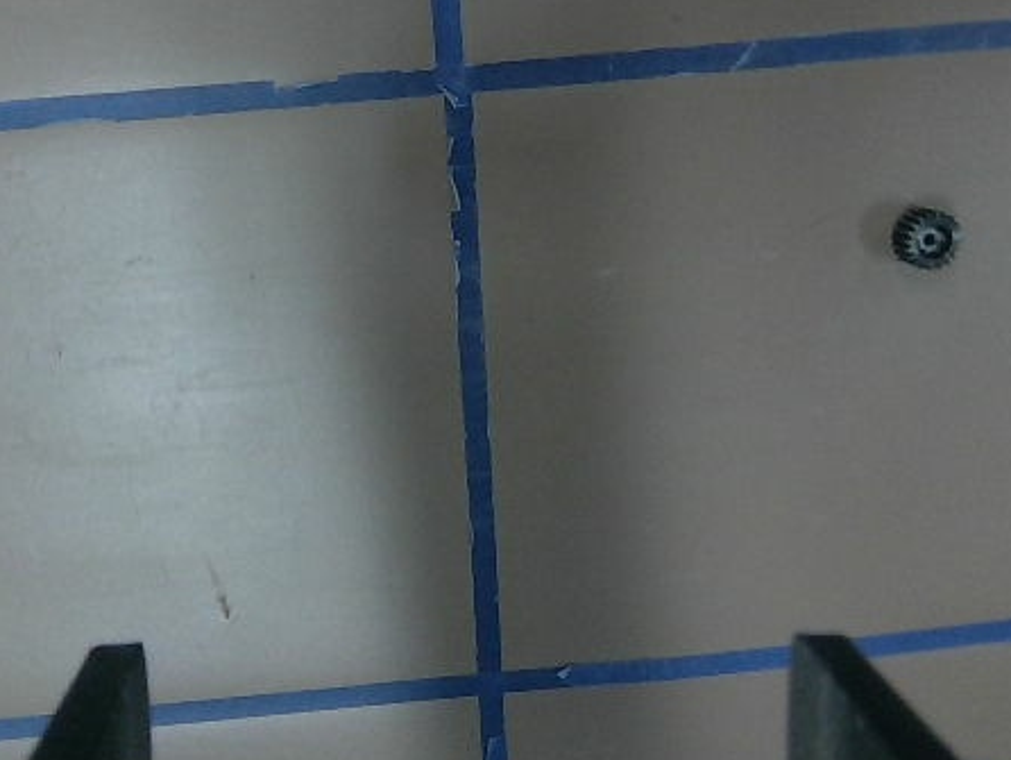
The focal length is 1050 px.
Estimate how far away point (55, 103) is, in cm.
36.7
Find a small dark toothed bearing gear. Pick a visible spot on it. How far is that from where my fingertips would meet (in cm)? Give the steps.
Where the fingertips would meet: at (461, 660), depth ~ 16.0 cm
Small dark toothed bearing gear: at (925, 232), depth ~ 38.5 cm
Ahead = object depth - fingertip depth = 38.5 - 16.0 = 22.5 cm
Right of the fingertips ~ 18.8 cm
Down from the fingertips ~ -7.6 cm
Total distance = sqrt(ahead**2 + right**2 + down**2) = sqrt(22.5**2 + 18.8**2 + (-7.6)**2) = 30.3 cm
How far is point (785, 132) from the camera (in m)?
0.381
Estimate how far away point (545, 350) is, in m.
0.396
